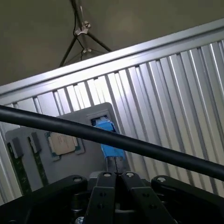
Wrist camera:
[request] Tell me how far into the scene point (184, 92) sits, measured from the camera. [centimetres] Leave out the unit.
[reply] 35.4
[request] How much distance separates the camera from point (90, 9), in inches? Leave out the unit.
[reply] 46.4
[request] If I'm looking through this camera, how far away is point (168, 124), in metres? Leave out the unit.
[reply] 0.354
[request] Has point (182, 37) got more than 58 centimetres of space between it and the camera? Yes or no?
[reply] no
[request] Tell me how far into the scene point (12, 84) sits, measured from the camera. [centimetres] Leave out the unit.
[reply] 33.0
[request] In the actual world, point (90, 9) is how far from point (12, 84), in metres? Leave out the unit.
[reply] 1.044
